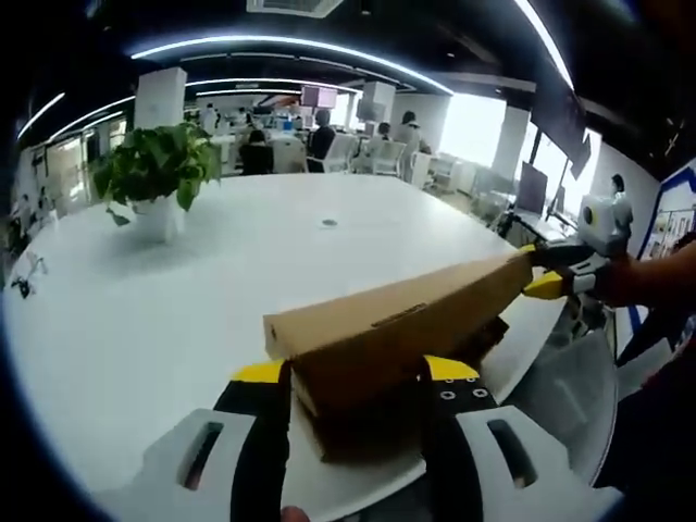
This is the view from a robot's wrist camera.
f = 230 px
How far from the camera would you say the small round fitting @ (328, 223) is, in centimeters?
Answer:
66.0 centimeters
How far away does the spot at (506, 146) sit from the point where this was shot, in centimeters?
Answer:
381.7 centimeters
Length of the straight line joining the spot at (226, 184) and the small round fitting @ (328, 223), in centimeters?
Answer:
56.5 centimeters
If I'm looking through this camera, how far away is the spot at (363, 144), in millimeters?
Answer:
3420 millimeters
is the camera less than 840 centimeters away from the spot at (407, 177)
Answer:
yes
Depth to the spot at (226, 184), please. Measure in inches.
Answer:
33.3 inches
